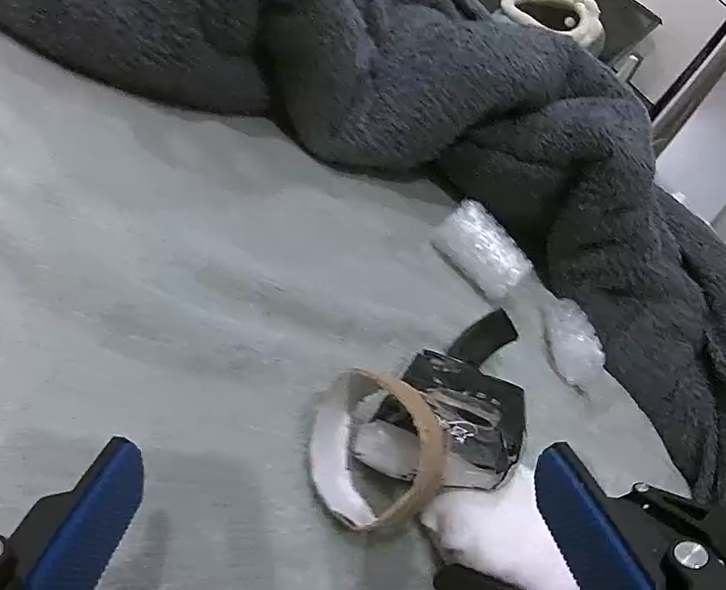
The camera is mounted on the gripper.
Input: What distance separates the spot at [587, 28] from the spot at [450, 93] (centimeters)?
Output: 162.4cm
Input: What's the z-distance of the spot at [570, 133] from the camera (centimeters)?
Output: 32.9cm
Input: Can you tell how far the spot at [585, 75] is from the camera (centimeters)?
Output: 36.1cm
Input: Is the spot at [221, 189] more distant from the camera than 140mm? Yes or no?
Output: yes
